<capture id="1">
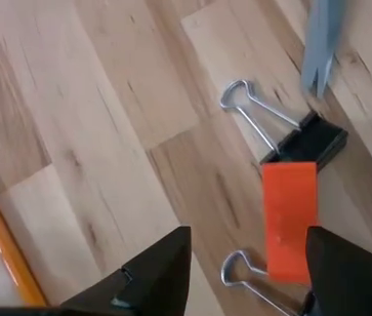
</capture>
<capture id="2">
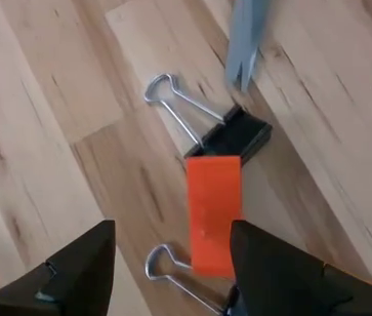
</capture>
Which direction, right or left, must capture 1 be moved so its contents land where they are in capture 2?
Left.
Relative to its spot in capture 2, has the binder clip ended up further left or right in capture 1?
Right.
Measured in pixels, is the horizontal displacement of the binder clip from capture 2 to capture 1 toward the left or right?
Right.
